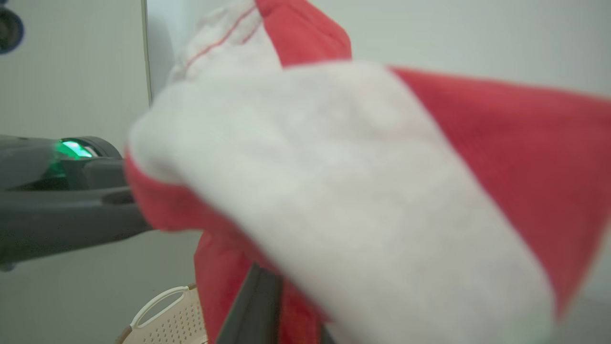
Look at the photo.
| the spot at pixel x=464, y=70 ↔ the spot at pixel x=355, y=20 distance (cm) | 26.4 |
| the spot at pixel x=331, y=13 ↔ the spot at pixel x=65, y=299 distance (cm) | 103.7 |
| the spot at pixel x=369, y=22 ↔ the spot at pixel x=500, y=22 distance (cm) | 25.1 |
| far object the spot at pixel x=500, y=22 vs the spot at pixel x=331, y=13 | spot at pixel x=331, y=13 |
